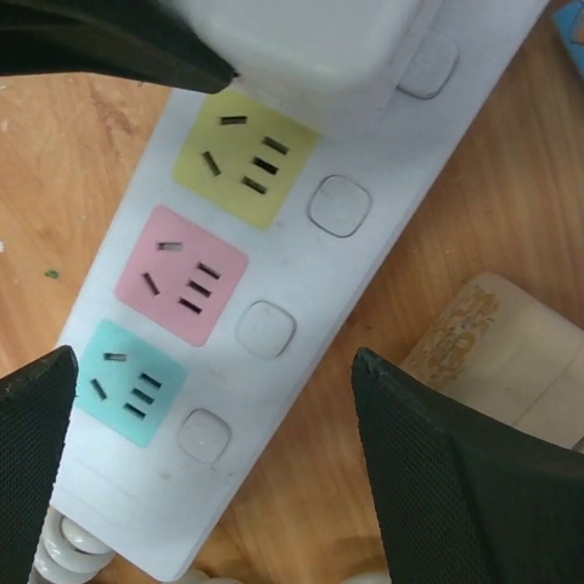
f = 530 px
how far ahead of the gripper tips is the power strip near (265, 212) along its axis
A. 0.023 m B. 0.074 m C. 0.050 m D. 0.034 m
D.
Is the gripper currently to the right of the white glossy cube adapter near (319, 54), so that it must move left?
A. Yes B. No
B.
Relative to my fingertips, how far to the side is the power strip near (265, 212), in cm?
right 1.5 cm
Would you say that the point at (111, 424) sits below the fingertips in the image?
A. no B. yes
B.
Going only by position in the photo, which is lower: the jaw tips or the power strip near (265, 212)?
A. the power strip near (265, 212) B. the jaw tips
B.
